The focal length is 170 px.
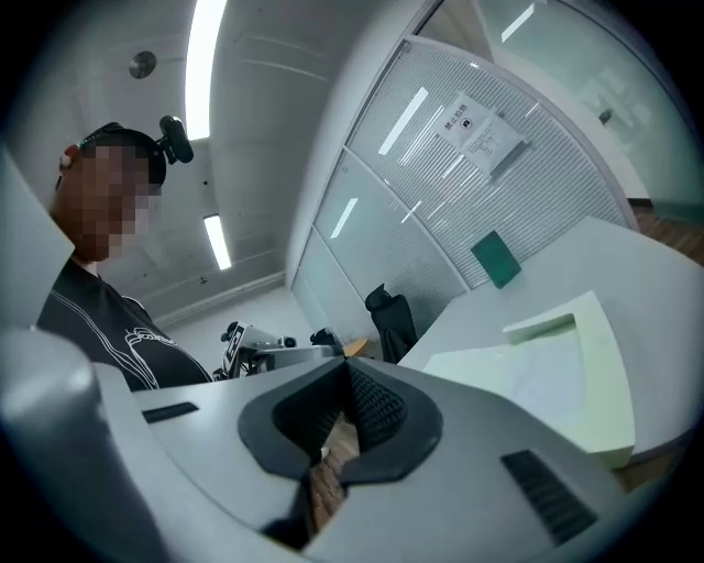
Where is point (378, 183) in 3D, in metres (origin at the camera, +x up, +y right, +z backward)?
(0.815, 0.245, -1.309)

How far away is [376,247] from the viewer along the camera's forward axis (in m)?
1.589

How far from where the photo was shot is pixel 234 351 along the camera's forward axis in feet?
0.621

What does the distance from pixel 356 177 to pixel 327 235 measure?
0.884m

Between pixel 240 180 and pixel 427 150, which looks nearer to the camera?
pixel 427 150

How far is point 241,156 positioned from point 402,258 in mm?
2760

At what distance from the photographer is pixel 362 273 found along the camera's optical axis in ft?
6.144

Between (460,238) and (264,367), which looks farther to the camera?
(460,238)

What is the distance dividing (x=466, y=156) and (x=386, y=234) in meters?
0.865

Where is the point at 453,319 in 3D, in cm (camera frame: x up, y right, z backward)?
(-22.6, 55.7, -80.1)

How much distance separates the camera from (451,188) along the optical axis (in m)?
0.914

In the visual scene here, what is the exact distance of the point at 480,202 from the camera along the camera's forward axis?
0.815m

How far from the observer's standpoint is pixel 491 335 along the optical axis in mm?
441

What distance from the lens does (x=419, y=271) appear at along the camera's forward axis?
4.307ft

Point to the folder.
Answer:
[611,363]

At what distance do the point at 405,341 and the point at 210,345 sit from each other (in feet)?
13.308

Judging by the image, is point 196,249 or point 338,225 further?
point 196,249

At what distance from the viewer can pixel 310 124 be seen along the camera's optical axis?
5.332 ft
